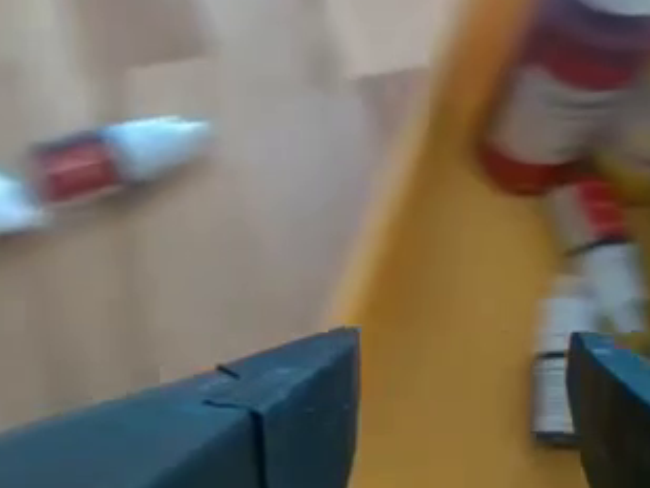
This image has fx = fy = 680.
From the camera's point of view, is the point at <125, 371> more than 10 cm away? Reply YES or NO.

YES

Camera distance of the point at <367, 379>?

19.0 cm

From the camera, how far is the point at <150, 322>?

19.7 cm

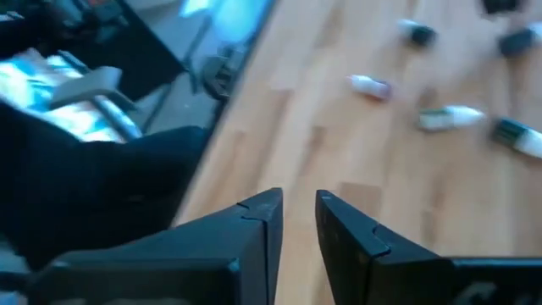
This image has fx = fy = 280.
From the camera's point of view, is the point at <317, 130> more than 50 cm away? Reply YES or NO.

NO

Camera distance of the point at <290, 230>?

26.5 cm

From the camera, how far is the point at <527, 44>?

25.2 cm

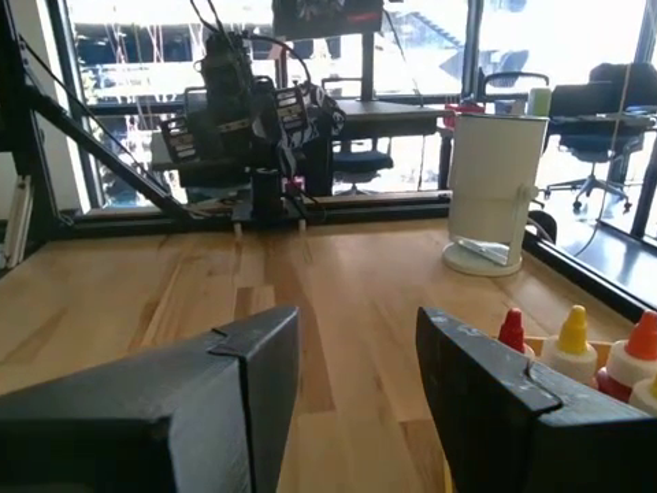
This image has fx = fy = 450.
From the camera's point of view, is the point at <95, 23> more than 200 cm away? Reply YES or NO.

YES

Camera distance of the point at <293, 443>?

31.3 cm

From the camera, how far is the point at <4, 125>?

63.9 cm

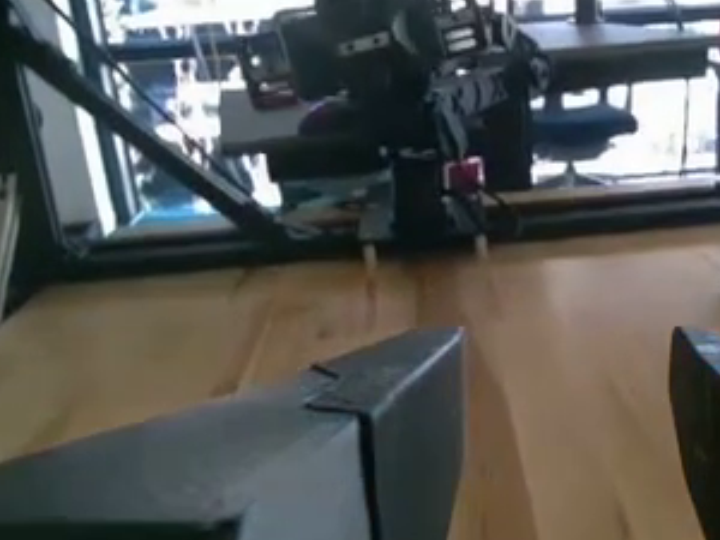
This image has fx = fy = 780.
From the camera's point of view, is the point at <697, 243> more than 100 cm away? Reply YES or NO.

NO

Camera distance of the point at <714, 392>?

8.4 cm

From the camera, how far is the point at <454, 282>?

67.9 cm

